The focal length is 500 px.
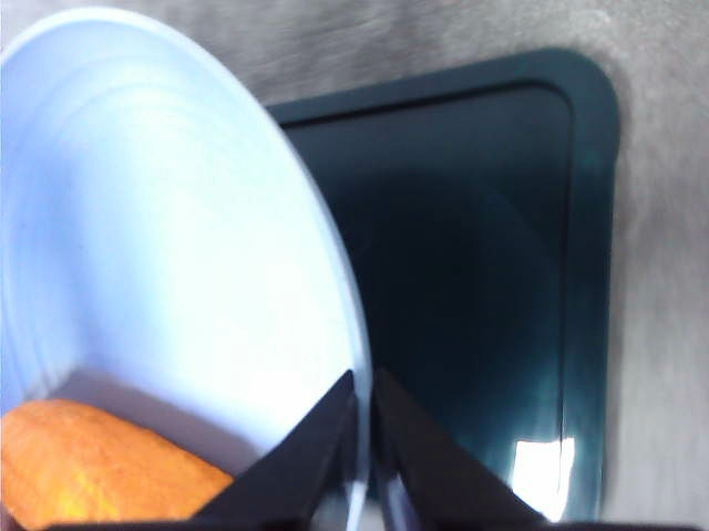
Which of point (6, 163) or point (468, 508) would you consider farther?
point (6, 163)

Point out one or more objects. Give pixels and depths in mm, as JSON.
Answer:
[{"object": "corn", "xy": [101, 469], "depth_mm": 167}]

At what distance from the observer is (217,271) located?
15.7 cm

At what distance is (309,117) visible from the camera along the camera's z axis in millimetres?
226

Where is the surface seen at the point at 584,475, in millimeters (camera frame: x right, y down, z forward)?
(68, 65, 155)

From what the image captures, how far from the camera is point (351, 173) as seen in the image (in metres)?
0.212

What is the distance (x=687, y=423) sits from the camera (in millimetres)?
144

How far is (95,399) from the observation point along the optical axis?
0.194 meters

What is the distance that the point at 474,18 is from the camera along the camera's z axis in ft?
0.625

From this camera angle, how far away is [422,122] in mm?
196

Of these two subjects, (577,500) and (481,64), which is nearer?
(577,500)

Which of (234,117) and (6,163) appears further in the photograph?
(6,163)

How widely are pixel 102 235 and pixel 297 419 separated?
10.2cm

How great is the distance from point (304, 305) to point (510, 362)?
7.8 centimetres

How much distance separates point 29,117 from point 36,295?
72mm

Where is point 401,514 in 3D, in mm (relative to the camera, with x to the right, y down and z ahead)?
(6, 41, 82)

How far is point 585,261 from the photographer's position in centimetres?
15.8

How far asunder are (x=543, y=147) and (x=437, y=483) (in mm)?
131
